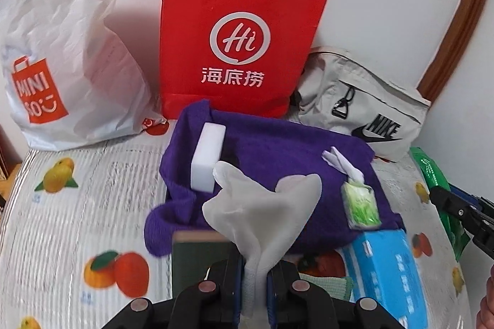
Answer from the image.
**Question:** Does a 50 millimeters opening suffice to grasp the white sponge block across its width? Return JSON.
**Answer:** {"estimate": true}

